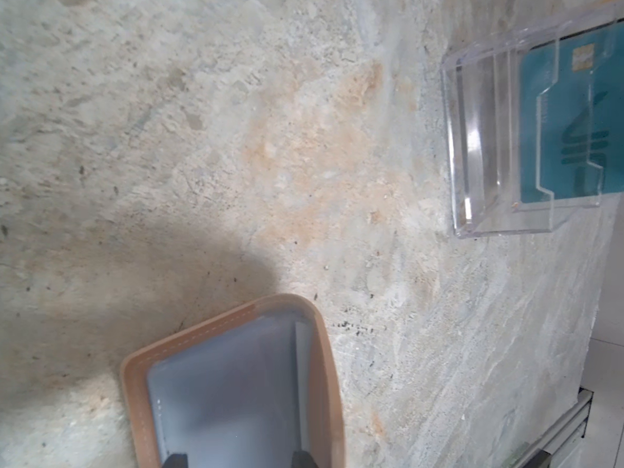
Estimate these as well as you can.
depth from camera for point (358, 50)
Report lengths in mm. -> 172 mm or so.
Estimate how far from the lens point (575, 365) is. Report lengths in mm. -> I'd say 568 mm.
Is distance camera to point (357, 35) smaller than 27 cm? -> Yes
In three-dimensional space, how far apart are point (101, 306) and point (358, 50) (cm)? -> 14.8 cm or so.
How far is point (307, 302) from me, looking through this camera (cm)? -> The depth is 14.2 cm.
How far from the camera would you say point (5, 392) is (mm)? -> The depth is 82 mm.
